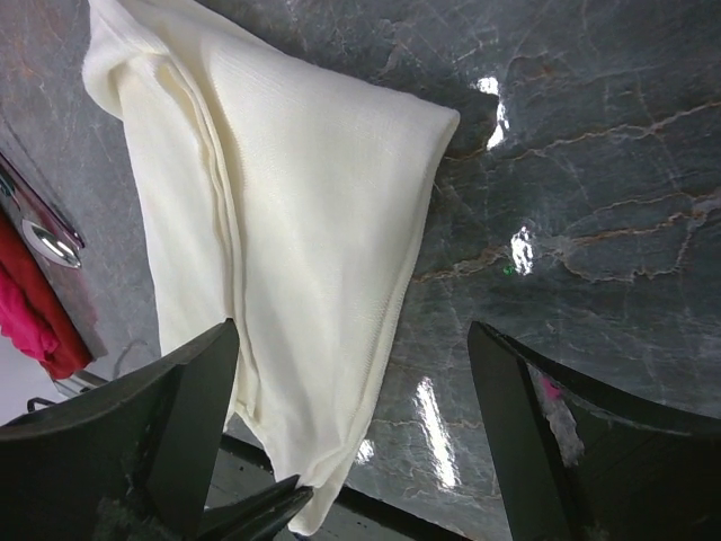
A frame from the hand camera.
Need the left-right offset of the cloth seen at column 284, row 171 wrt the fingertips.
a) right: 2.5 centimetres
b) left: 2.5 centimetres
b
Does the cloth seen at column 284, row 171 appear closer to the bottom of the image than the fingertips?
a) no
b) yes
a
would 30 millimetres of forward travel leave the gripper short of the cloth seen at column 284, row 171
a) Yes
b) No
a
